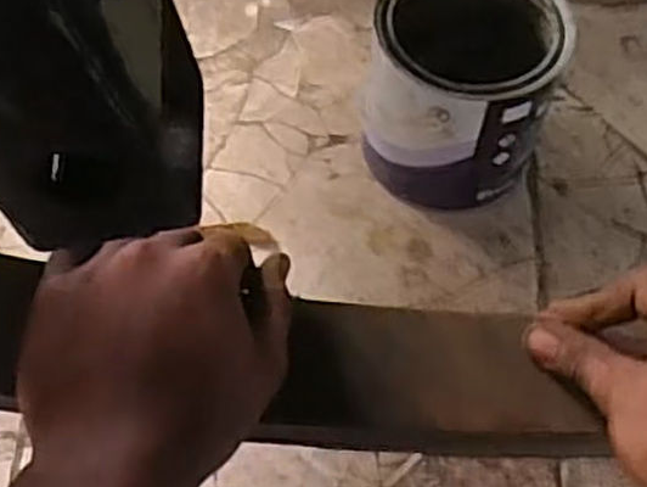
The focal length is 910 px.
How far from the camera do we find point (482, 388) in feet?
1.418

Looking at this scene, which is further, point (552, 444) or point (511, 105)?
point (511, 105)

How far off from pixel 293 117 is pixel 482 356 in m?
0.442

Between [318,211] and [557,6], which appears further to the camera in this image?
[318,211]

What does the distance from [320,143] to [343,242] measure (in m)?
0.107

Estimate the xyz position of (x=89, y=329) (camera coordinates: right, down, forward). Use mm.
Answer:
(-88, 32, 339)

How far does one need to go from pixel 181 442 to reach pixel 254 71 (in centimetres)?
58.9

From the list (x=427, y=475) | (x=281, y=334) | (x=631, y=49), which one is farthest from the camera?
(x=631, y=49)

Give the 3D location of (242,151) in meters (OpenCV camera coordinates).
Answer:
(-0.072, -0.082, 0.809)

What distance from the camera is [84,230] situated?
247 millimetres

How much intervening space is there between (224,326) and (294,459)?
1.182 ft

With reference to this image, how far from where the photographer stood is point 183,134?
0.889ft

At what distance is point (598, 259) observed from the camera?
2.496 ft

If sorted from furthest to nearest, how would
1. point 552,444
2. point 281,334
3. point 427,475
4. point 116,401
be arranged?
point 427,475 > point 552,444 > point 281,334 > point 116,401

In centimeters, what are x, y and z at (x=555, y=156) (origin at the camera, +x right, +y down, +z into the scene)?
(20.5, -7.7, 81.8)

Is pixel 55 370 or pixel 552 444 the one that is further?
pixel 552 444

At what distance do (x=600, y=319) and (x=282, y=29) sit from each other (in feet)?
1.786

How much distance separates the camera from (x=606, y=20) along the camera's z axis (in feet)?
2.928

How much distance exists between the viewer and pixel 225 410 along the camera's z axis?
346 millimetres

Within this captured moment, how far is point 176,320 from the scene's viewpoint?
337 mm

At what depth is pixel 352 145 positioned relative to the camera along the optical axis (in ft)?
2.684

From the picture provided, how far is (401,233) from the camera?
0.771m

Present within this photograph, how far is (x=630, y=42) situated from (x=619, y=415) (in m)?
0.582
